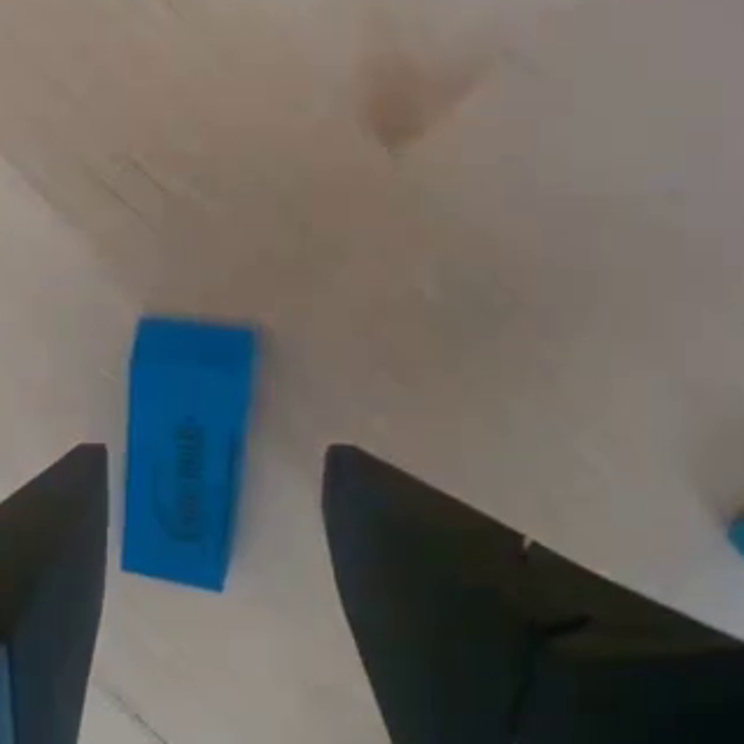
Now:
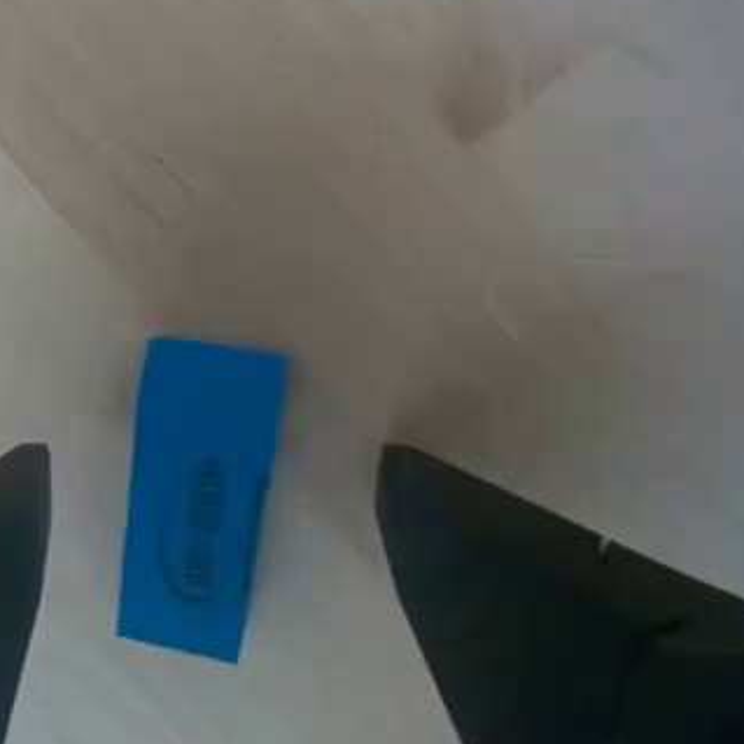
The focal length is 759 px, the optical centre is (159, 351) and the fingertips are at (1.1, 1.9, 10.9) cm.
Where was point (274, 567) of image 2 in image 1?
[250, 510]
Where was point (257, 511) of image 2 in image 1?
[234, 465]
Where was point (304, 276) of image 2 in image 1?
[266, 261]
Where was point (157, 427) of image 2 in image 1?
[148, 396]
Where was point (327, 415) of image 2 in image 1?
[290, 377]
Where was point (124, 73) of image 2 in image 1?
[110, 100]
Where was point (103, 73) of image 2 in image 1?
[92, 100]
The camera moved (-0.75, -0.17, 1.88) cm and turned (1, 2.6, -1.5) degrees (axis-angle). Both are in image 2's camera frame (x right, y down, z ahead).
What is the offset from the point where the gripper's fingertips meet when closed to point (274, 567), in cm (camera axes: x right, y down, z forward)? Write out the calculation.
In image 1: (250, 510)
Lens distortion: small
Without the rotation = (250, 510) rotated by (-1, -2.6, 1.5) degrees = (211, 525)
Disparity in x = 211 - 274 = -63 px
Pixels from centre = 211 - 159 = 52 px
Depth = (focal length × move right - pixels from centre × move ahead) / disparity = (759 × (-0.75) - 52 × 1.88) / (-63) = (-569.25 - 97.76) / (-63) = -667.01 / (-63) = 10.6 cm
Right of the camera = (x - centre x) × depth / focal length = (274 - 159) × 10.6 / 759 = 1.6 cm
Down from the camera = (y - centre y) × depth / focal length = (567 - 351) × 10.6 / 759 = 3.0 cm
From the fingertips = (right, down, depth) - fingertips = (1.6, 3.0, 10.6) - (1.1, 1.9, 10.9) = (0.5, 1.1, -0.3) cm
Between the fingers? maybe
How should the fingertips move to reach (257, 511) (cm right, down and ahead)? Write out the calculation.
In image 1: (234, 465)
Lens distortion: small
Without the rotation = (234, 465) rotated by (-1, -2.6, 1.5) degrees = (196, 480)
Disparity in x = 196 - 257 = -61 px
Pixels from centre = 196 - 159 = 37 px
Depth = (focal length × move right - pixels from centre × move ahead) / disparity = (759 × (-0.75) - 37 × 1.88) / (-61) = (-569.25 - 69.56) / (-61) = -638.81 / (-61) = 10.5 cm
Right of the camera = (x - centre x) × depth / focal length = (257 - 159) × 10.5 / 759 = 1.4 cm
Down from the camera = (y - centre y) × depth / focal length = (511 - 351) × 10.5 / 759 = 2.2 cm
From the fingertips = (right, down, depth) - fingertips = (1.4, 2.2, 10.5) - (1.1, 1.9, 10.9) = (0.3, 0.3, -0.4) cm
Between the fingers? yes
